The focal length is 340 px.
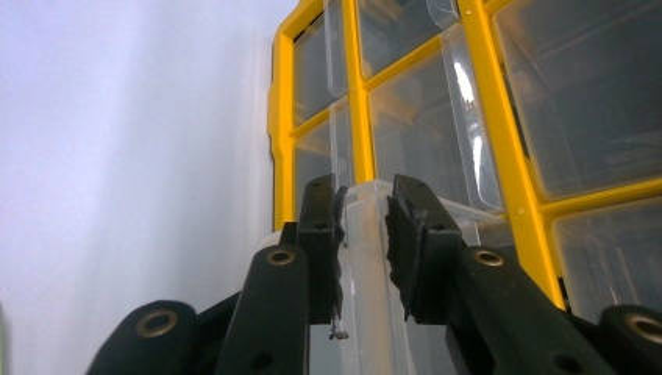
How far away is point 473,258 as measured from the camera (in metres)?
0.072

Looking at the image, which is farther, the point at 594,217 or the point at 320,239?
the point at 594,217

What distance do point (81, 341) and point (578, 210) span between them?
0.272 metres

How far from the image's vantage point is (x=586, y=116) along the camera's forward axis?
15.2 centimetres

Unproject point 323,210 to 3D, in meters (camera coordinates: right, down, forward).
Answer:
(-0.002, 0.006, 0.088)

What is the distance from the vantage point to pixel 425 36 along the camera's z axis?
22.4 centimetres

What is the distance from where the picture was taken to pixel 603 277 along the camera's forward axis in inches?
5.36

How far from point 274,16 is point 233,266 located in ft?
0.958

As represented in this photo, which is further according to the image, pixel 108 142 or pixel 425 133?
pixel 108 142

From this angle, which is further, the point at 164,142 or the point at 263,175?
the point at 263,175

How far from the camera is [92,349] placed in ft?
0.661

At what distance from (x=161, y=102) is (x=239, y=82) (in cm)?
8.5

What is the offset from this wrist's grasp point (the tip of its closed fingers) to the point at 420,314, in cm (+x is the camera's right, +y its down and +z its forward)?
(1.3, 2.4, -3.2)

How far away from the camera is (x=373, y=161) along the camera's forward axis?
240mm

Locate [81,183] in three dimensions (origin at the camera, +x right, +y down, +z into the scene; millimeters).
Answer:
(-163, -2, 221)

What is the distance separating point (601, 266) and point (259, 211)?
245 mm

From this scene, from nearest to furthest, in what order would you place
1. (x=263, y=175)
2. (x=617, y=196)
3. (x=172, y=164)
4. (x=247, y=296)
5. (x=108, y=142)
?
(x=247, y=296) < (x=617, y=196) < (x=108, y=142) < (x=172, y=164) < (x=263, y=175)

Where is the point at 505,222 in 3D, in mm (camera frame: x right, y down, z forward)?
(83, 17, 161)

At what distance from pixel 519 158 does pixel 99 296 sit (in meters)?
0.254

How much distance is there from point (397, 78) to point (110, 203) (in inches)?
8.50

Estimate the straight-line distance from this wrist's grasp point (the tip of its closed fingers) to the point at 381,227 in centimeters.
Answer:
1.9

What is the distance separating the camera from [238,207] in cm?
29.5

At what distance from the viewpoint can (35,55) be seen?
0.735ft

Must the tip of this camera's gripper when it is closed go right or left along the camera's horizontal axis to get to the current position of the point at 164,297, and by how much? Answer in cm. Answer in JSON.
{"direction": "left", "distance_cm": 12.4}

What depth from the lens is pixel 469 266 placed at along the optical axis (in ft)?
0.225

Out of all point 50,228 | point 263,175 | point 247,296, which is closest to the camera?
point 247,296

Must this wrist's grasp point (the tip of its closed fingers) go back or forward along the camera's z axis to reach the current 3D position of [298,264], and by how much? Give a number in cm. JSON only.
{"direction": "back", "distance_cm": 4.2}
